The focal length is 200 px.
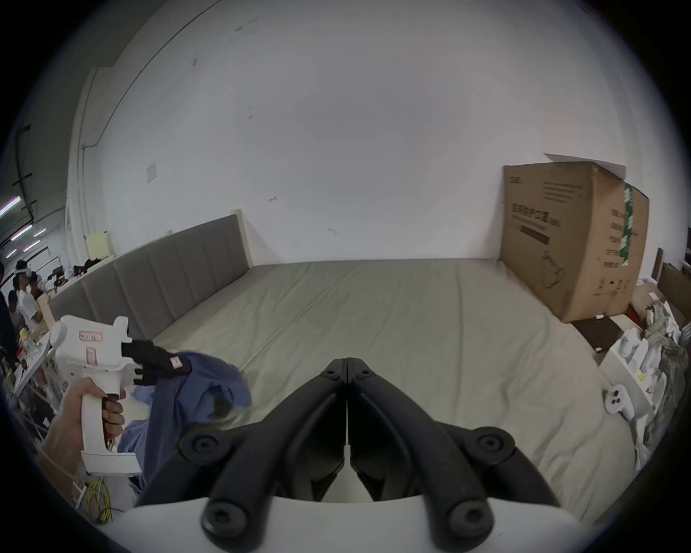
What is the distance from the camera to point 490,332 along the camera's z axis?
44.9cm

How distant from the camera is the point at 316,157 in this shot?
0.927 metres

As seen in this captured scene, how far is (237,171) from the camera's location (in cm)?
104.4

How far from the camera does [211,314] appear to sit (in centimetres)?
71.1

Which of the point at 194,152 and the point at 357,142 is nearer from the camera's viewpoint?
the point at 357,142

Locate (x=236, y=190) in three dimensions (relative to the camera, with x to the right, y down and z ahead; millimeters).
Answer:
(-682, -541, 1096)

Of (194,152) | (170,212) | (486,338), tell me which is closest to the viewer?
(486,338)

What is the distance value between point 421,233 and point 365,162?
44.8 centimetres

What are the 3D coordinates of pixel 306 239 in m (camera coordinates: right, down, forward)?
(-0.217, -0.212, 1.126)

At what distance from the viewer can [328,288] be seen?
812 mm

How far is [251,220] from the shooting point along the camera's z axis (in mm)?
1160

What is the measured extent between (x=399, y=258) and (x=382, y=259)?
0.095m

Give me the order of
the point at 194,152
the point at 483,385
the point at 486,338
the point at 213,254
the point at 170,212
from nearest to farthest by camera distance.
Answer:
the point at 483,385 < the point at 486,338 < the point at 213,254 < the point at 194,152 < the point at 170,212

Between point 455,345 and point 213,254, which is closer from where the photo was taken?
point 455,345

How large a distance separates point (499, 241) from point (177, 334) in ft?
5.076

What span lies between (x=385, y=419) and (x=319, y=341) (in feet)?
1.591

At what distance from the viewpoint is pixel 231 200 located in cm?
113.0

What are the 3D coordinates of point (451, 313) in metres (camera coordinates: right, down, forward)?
(0.320, 0.109, 0.561)

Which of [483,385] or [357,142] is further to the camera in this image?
[357,142]

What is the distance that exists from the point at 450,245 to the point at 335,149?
2.490 ft

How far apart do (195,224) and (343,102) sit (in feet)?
4.403

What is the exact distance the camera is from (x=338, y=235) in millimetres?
1076

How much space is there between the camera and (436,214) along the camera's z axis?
91.3 cm
